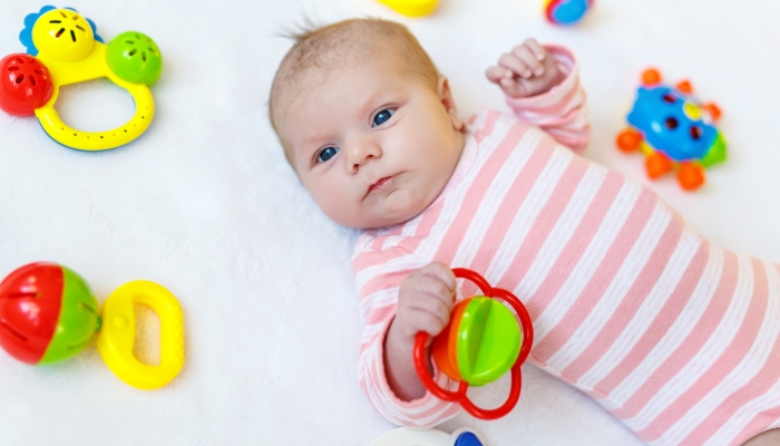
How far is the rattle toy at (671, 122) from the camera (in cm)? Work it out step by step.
Edges: (626, 115), (726, 155)
Actual size ≈ 7.2 cm
Apparent size = √((726 - 626)² + (155 - 115)²) = 108 px
Focal length ≈ 1740 px
Distance = focal length · actual size / apparent size = 1740 · 7.2 / 108 = 116.0 cm
